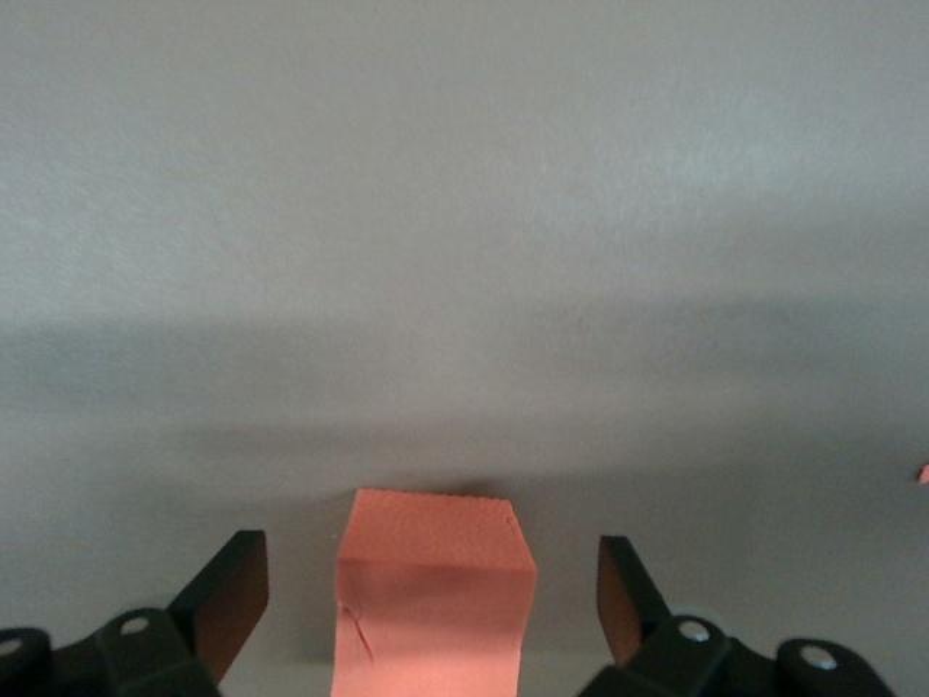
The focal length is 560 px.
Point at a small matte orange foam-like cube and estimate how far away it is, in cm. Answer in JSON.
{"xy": [433, 596], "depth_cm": 15.6}
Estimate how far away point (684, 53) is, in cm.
20.0
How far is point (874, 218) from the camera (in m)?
0.21
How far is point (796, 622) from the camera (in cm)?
22.9
